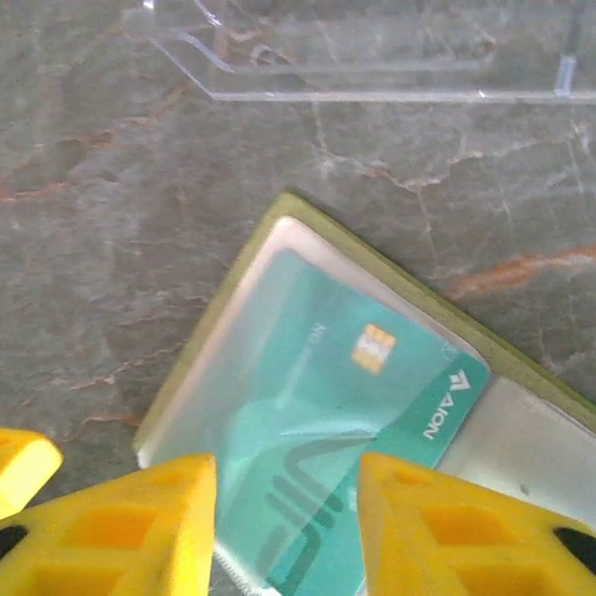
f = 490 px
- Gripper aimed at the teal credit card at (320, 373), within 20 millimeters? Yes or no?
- yes
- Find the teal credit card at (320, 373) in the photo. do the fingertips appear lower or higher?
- lower
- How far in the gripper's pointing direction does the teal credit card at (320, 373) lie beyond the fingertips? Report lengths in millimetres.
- 39 millimeters
